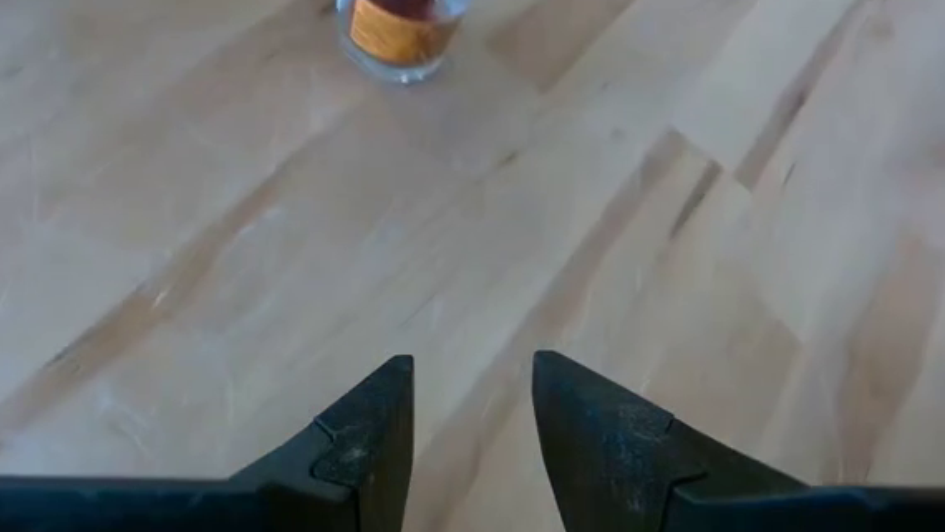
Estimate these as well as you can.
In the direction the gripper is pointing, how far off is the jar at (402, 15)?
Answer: 7.8 centimeters
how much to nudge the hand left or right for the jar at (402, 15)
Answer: left by 1.5 centimeters
